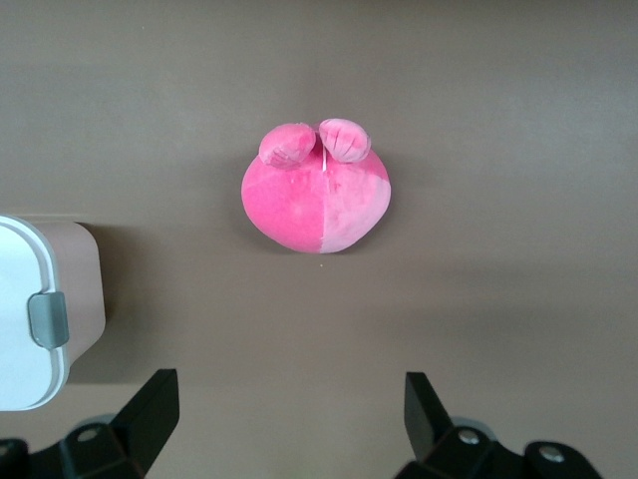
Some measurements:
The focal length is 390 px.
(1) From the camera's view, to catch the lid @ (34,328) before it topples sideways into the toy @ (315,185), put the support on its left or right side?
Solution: right
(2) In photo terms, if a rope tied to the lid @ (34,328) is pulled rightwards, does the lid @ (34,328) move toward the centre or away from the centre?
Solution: toward the centre
